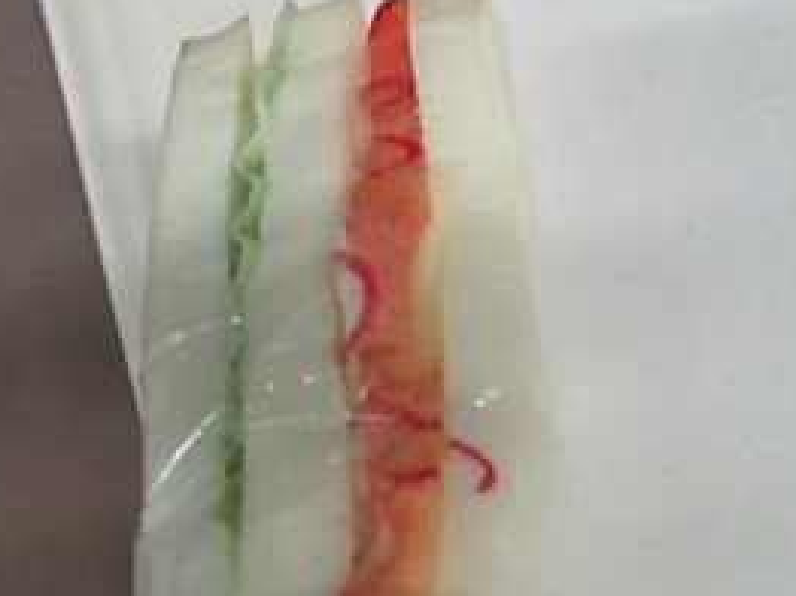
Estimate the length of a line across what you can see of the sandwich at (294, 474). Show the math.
Physical size ~ 4.9 cm
Endpoints: (144, 474), (557, 474)
Size in pixels = 557 - 144 = 413 px
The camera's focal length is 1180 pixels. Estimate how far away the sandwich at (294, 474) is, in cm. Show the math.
Distance = focal length * physical size / size in pixels = 1180 * 4.9 / 413 = 14.0 cm
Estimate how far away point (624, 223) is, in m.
0.273
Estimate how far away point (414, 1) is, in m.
0.178
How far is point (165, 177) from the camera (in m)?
0.171
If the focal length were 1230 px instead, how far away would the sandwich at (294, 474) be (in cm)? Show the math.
Distance = focal length * physical size / size in pixels = 1230 * 4.9 / 413 = 14.6 cm
